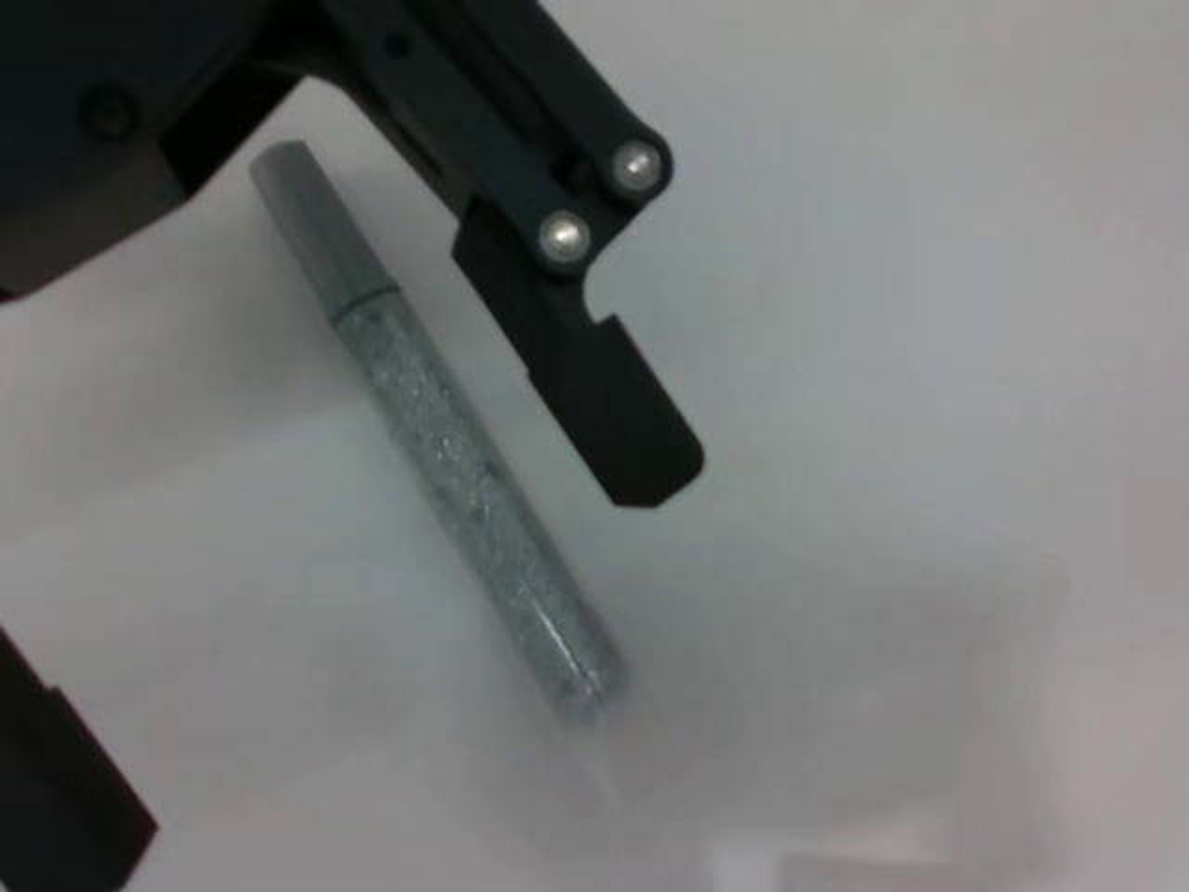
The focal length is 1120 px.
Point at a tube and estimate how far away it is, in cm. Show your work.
Location: (446, 467)
Edge pixels: (267, 148), (600, 706)
Span in pixels = sqrt((600 - 267)^2 + (706 - 148)^2) = 650 px
Actual span: about 11.3 cm
Depth = focal length * actual span / span in pixels = 1120 * 11.3 / 650 = 19.5 cm
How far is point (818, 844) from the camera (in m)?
0.195
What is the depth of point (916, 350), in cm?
21.0
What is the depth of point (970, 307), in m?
0.211
